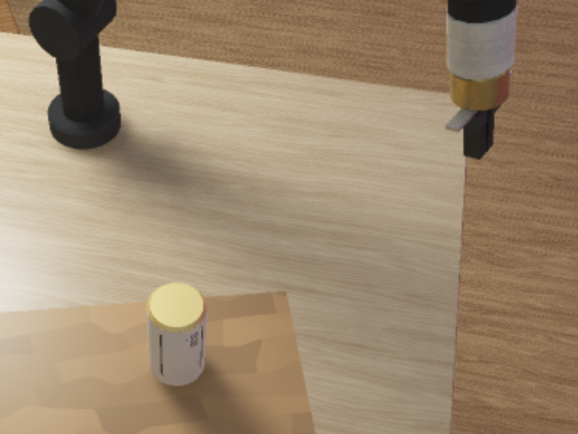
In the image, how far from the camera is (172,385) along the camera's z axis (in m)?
1.03

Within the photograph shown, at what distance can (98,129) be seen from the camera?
125.7 cm

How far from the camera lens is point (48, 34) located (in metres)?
1.14

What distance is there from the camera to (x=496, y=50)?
91.6cm

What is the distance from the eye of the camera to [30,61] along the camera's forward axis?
4.569 feet

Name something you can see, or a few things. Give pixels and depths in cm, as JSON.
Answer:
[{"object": "can", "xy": [177, 334], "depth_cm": 95.1}]

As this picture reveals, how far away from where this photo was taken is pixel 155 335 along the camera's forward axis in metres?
0.97

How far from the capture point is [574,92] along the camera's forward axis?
2781 mm
